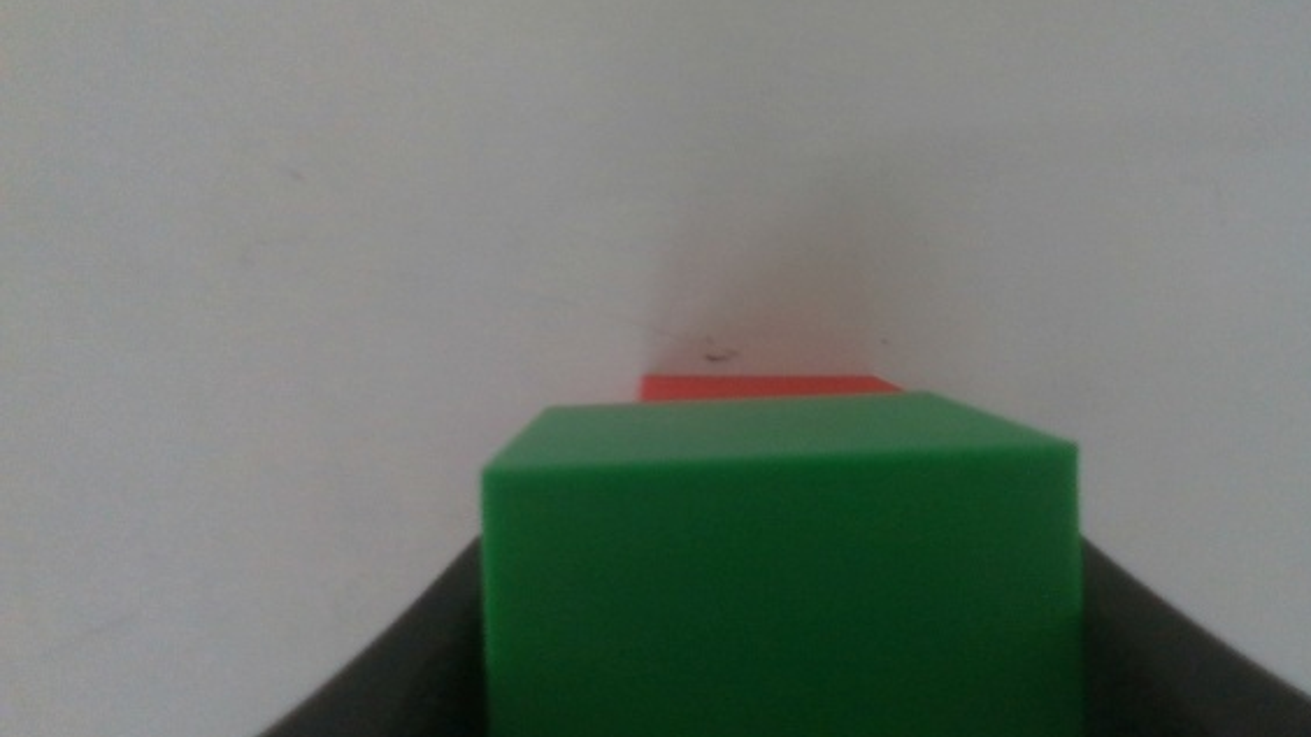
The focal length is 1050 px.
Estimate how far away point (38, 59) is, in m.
0.197
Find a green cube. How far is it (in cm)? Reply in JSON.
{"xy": [782, 566], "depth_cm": 9.8}
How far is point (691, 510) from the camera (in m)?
0.098
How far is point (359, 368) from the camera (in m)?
0.204
